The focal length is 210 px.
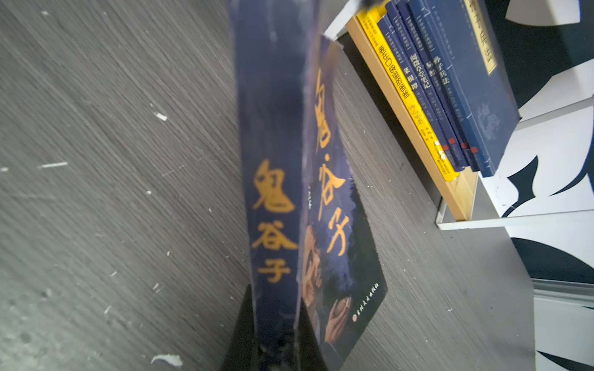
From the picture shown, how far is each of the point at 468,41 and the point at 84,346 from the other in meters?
0.385

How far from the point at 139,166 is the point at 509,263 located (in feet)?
2.223

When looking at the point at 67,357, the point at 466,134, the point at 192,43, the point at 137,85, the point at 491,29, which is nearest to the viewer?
the point at 67,357

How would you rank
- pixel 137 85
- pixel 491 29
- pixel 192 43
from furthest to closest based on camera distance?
pixel 491 29 > pixel 192 43 > pixel 137 85

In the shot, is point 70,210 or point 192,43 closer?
point 70,210

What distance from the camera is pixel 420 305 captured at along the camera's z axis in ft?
0.834

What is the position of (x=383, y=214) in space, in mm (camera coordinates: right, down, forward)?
(99, 32, 248)

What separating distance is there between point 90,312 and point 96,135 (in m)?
0.087

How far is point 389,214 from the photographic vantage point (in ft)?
0.833

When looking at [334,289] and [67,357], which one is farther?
[334,289]

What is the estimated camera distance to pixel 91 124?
0.111 meters

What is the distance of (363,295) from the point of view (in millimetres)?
184

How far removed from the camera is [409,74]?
23.1 cm

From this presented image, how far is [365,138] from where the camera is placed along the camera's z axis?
0.255 meters

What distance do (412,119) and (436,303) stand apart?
0.218 m

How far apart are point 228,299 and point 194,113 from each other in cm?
12.2

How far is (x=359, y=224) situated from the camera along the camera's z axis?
190 mm

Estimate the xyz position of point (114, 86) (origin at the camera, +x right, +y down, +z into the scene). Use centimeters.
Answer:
(-11.1, -5.6, 12.0)

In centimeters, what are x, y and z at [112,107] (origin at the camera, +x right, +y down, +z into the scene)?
(-10.9, -4.3, 11.8)

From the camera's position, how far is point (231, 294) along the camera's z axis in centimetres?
13.6

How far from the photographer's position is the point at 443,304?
28.5 cm

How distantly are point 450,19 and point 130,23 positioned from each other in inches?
11.08

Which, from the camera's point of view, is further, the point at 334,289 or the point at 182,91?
the point at 334,289
